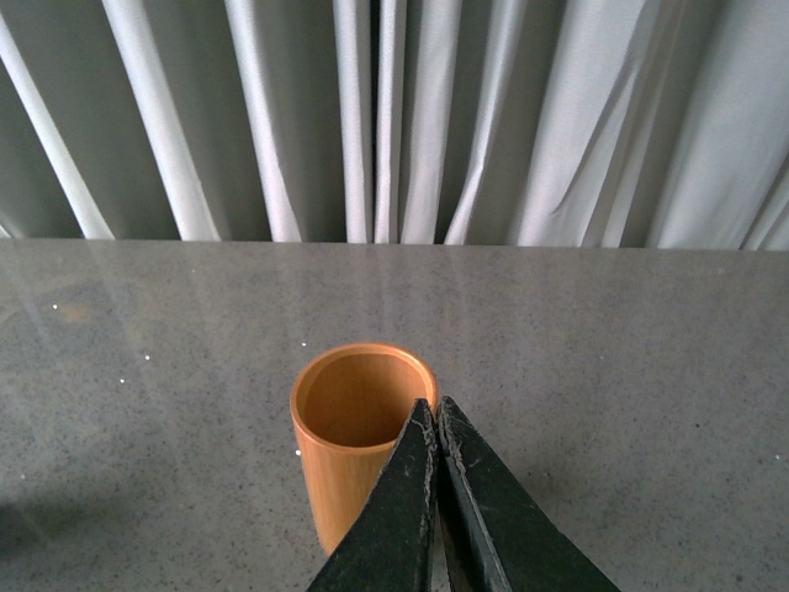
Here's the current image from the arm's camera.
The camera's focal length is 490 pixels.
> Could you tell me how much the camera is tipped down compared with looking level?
36°
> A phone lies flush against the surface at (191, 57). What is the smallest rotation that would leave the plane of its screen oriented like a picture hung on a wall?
1°
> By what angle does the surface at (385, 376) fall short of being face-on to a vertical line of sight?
83°
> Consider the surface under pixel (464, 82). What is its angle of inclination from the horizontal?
86°
